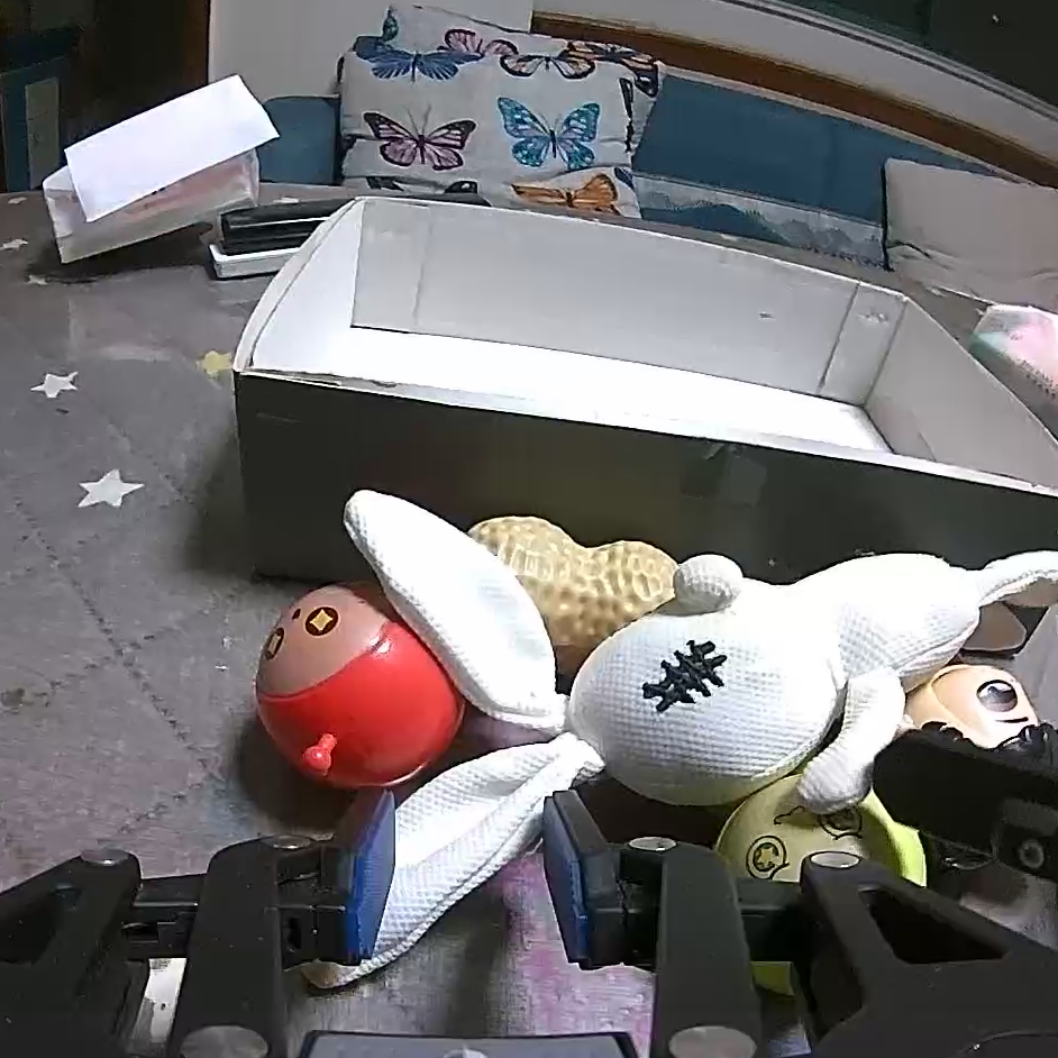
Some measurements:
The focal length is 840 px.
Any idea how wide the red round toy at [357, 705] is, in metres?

0.045 metres

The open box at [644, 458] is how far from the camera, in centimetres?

22.3 centimetres

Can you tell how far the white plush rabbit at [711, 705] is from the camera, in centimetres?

16.8 centimetres

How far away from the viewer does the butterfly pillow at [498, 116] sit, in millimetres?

1469 millimetres

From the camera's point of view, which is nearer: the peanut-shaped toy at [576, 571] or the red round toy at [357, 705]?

the red round toy

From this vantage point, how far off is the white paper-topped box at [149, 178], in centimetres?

40.8 centimetres

